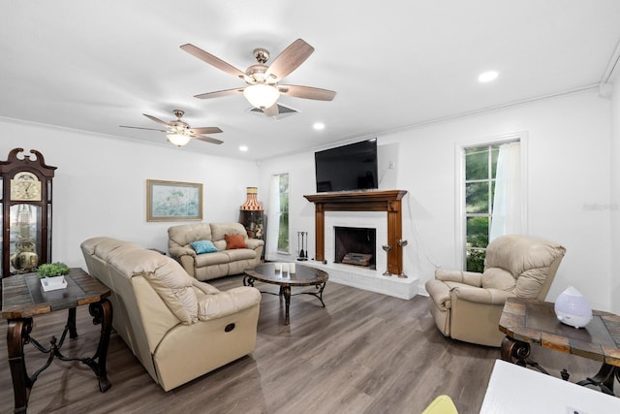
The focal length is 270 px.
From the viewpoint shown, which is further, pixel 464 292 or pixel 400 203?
pixel 400 203

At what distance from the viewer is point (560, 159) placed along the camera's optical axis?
3.09 meters

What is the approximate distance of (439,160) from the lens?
4016 mm

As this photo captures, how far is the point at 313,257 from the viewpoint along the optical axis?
5.74 m

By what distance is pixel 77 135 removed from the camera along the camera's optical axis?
4.49m

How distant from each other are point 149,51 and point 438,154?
375 centimetres

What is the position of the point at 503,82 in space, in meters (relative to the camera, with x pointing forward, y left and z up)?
(2.82, -2.03, 1.30)

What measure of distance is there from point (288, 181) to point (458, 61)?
440 cm

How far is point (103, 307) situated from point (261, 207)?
15.1 ft

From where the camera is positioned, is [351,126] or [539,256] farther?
[351,126]

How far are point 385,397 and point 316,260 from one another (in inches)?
142

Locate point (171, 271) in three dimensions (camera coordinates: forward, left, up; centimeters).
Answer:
(179, 92, -43)

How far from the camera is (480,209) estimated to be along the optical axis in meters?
3.78

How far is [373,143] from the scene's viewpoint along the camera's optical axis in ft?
14.5

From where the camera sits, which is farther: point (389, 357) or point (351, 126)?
point (351, 126)

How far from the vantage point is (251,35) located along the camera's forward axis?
2.05 meters

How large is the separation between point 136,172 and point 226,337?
4.30 metres

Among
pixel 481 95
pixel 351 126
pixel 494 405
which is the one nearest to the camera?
pixel 494 405

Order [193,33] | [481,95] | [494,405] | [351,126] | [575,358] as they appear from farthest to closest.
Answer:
[351,126], [481,95], [575,358], [193,33], [494,405]

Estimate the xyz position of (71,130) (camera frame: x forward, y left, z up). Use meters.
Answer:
(4.39, 3.90, 1.25)

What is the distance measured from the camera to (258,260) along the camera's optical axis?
572cm

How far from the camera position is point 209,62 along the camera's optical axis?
188 centimetres

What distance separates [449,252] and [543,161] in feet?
5.22
